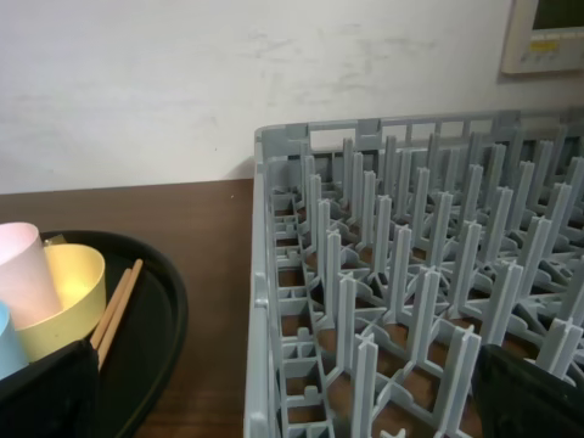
Estimate how much forward motion is left before the fingertips draw level with the shallow black tray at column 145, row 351. Use cm. Tell me briefly.
=> 17cm more.
Distance from the end of the fingers to the bowl at column 77, row 265, please. Use cm. Tell me briefly.
=> Roughly 33cm.
The shallow black tray - right of the hand or not?
=> No
